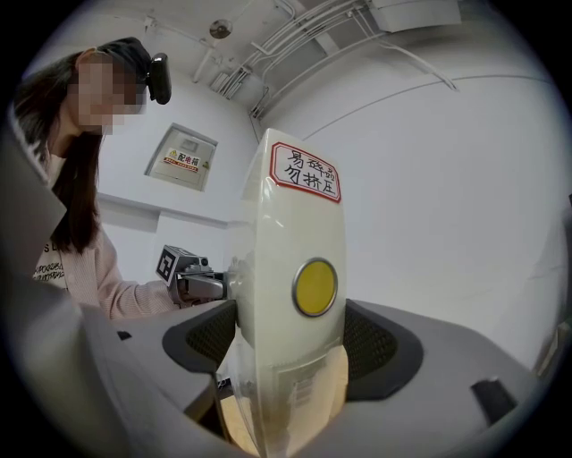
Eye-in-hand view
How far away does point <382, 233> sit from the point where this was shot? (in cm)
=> 51.1 centimetres
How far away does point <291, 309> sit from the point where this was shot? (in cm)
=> 7.5 centimetres
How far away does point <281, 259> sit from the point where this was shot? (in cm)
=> 7.8 centimetres
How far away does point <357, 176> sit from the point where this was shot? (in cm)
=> 61.9 centimetres
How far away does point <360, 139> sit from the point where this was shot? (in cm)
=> 62.7 centimetres
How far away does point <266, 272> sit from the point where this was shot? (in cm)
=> 7.4 centimetres
